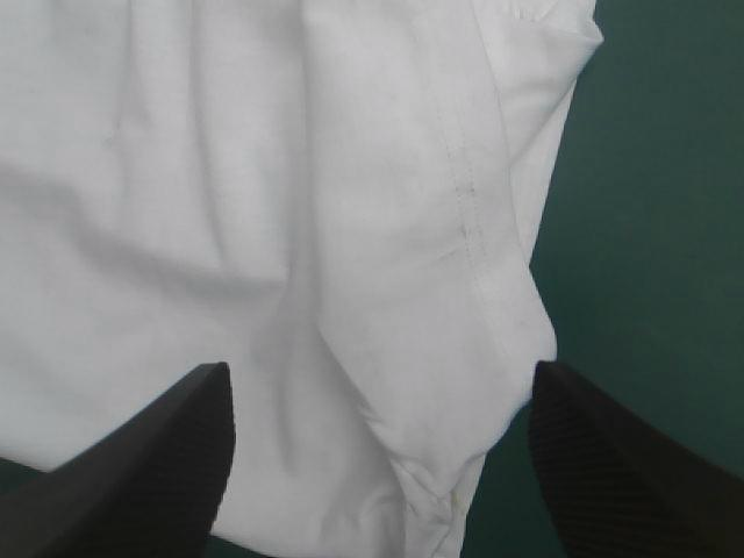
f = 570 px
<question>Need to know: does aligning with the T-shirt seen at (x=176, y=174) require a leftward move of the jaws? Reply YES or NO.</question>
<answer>YES</answer>
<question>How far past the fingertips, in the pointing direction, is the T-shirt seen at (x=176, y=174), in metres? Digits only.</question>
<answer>0.140</answer>
